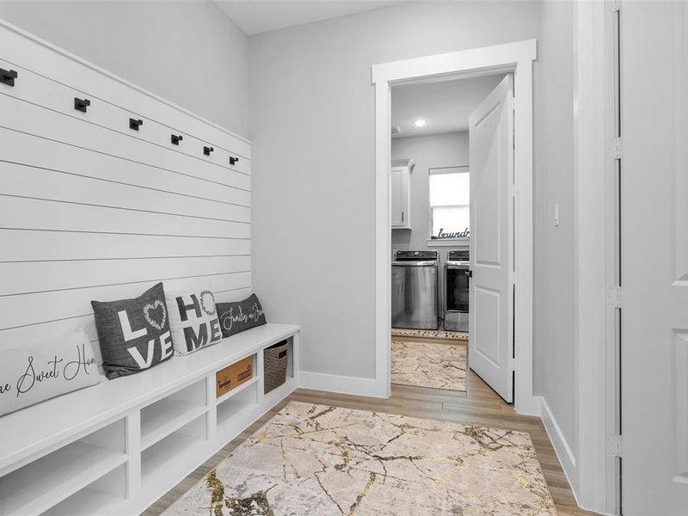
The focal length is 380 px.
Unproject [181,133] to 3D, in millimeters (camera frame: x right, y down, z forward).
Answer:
(-1006, -773, 2411)

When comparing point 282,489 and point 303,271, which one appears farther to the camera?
point 303,271

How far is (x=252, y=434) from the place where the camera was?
2184 mm

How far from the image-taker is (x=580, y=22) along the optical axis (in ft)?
5.21

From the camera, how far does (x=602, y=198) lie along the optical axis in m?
1.48

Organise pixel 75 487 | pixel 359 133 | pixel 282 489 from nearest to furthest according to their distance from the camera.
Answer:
pixel 75 487, pixel 282 489, pixel 359 133

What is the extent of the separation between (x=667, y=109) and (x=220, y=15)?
2.82 meters

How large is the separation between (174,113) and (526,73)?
2.23 meters

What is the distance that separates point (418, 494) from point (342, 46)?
2.87 meters

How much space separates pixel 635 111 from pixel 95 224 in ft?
7.71

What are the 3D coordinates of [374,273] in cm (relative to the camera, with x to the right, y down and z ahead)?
(22, 12, 276)

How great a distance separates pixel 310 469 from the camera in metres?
1.81

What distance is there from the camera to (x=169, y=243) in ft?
7.57

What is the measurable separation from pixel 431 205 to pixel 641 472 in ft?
15.0

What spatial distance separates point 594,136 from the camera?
1.51 meters

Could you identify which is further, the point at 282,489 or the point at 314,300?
the point at 314,300

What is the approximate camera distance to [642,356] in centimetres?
137

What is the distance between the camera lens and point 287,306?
3010mm

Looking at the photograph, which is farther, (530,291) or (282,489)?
(530,291)

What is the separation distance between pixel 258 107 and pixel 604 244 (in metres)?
2.62

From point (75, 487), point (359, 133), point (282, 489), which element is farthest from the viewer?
point (359, 133)

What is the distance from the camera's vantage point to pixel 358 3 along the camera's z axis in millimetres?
2717

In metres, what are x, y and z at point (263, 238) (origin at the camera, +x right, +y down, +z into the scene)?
(-0.64, -0.15, 3.09)
